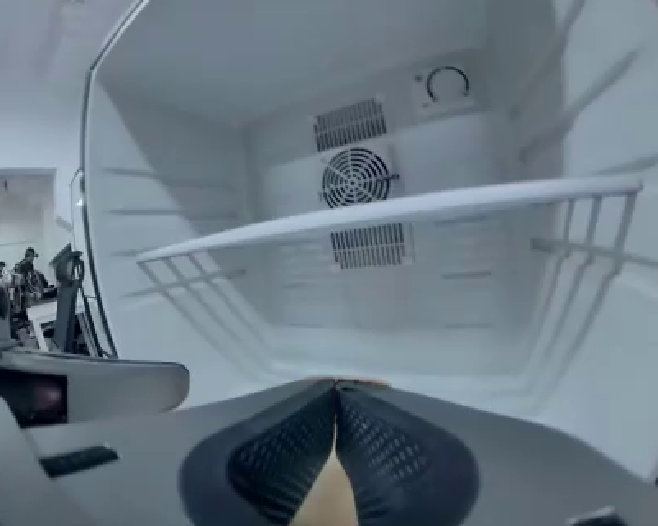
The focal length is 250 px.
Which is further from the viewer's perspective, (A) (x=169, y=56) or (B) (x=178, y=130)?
(B) (x=178, y=130)

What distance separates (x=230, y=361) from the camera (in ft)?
1.012

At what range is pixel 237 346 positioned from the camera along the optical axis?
1.056 ft

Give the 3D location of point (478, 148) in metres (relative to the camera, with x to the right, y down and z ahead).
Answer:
(0.153, -0.118, 0.216)

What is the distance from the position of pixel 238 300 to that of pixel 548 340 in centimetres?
35.4

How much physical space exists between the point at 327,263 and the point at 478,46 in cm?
30.6

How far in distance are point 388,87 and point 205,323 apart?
1.157 feet

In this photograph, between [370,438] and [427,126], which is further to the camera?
[427,126]

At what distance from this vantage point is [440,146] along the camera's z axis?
0.233 m

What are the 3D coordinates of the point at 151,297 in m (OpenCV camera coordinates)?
(-0.183, 0.036, 0.223)

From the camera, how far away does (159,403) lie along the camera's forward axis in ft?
0.417

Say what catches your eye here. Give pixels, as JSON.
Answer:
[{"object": "wire shelf", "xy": [399, 217]}]

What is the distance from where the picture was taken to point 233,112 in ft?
0.958

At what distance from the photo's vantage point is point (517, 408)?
0.199 meters

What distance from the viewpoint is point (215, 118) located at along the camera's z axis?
295mm

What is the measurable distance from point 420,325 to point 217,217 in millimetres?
290

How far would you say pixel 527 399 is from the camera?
0.646ft

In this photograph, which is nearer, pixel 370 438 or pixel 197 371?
pixel 370 438
